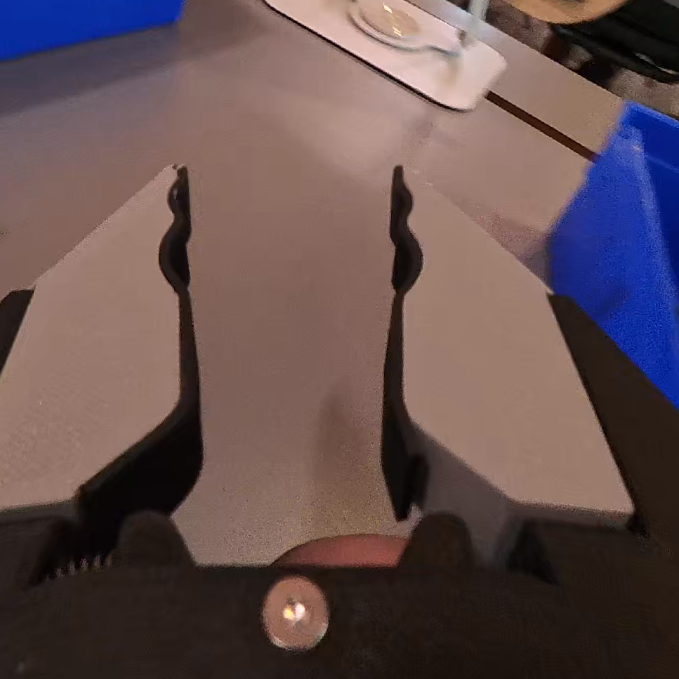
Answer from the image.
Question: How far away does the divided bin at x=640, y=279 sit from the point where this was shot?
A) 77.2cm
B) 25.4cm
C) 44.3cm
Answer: B) 25.4cm

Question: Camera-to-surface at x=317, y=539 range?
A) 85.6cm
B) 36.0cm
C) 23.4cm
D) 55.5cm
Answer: C) 23.4cm

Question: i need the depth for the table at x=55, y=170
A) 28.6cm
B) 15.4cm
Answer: A) 28.6cm

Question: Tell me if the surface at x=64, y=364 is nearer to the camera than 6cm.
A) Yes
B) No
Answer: B) No

